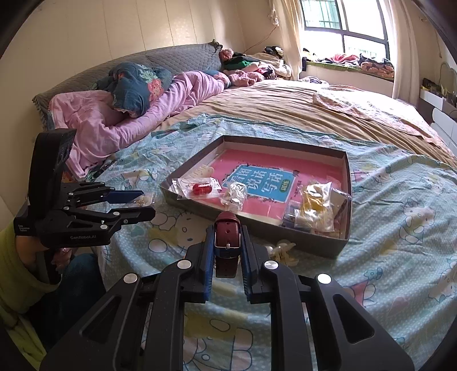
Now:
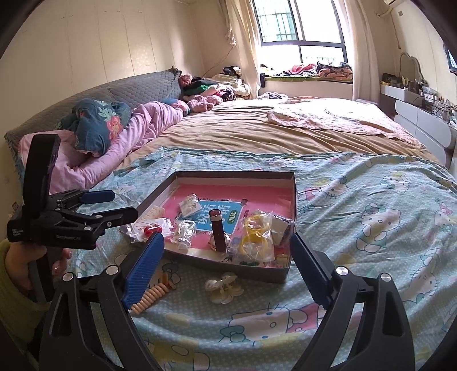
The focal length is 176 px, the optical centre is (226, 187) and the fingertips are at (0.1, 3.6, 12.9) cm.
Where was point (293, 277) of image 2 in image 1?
[344, 254]
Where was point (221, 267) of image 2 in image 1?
[278, 233]
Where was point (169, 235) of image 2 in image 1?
[218, 195]
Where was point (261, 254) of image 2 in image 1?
[323, 223]
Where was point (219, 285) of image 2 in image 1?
[276, 252]
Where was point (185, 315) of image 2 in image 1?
[230, 284]
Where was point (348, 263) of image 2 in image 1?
[392, 249]
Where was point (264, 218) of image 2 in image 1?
[323, 188]
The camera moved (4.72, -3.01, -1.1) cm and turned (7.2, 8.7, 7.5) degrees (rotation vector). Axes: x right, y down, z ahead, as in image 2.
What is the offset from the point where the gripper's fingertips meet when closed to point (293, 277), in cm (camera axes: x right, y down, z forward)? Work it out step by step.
Same point in image 1: (344, 254)
Lens distortion: too large to triangulate
Estimated depth ≈ 20.1 cm
Right of the camera ≈ 8.9 cm
Down from the camera ≈ 12.0 cm
From the fingertips = (right, down, depth) - fingertips = (8.9, 12.0, 20.1) - (0.1, 3.6, 12.9) = (8.8, 8.4, 7.2) cm
Between the fingers? no
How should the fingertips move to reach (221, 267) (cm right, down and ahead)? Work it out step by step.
Same point in image 1: (278, 233)
Lens distortion: too large to triangulate
Estimated depth ≈ 21.1 cm
Right of the camera ≈ -0.7 cm
Down from the camera ≈ 10.3 cm
From the fingertips = (right, down, depth) - fingertips = (-0.7, 10.3, 21.1) - (0.1, 3.6, 12.9) = (-0.8, 6.7, 8.2) cm
Between the fingers? no
